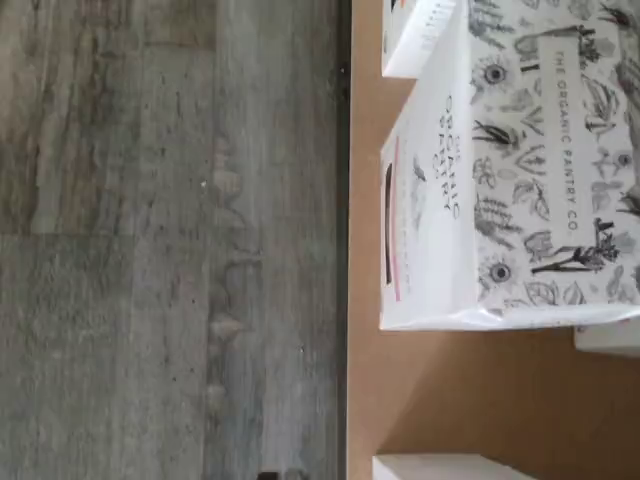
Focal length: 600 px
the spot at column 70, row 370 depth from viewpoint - 41.8 cm
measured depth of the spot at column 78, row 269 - 43.0 cm
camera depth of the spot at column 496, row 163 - 20.8 cm
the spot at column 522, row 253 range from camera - 20.1 cm
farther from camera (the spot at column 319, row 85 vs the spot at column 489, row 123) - the spot at column 319, row 85
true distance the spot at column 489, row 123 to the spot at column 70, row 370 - 33.8 cm
